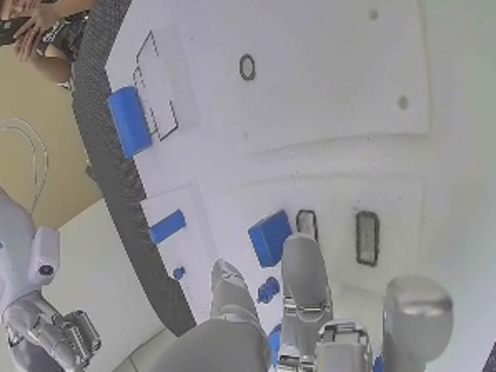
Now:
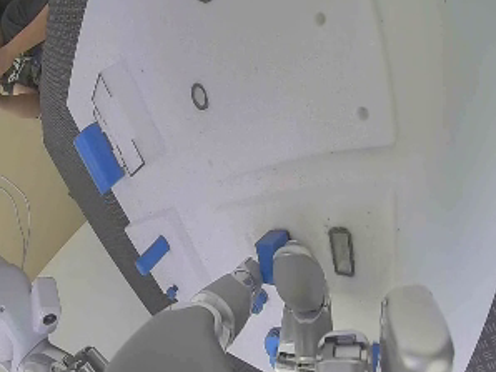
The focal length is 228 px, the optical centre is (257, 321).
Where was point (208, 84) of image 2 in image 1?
[258, 57]
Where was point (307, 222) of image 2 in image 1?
[335, 204]
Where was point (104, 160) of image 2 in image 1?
[133, 123]
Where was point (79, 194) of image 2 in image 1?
[99, 163]
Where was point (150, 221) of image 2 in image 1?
[171, 193]
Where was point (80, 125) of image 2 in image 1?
[114, 87]
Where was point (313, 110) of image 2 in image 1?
[357, 94]
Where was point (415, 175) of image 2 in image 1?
[444, 169]
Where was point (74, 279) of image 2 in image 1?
[78, 253]
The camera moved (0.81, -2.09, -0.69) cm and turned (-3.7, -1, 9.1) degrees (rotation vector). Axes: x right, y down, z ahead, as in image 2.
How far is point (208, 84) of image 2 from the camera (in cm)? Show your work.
In image 1: (258, 57)
Lens distortion: too large to triangulate
Depth ≈ 8.7 cm
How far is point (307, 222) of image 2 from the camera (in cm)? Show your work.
In image 1: (335, 204)
Lens distortion: too large to triangulate
Depth ≈ 11.2 cm
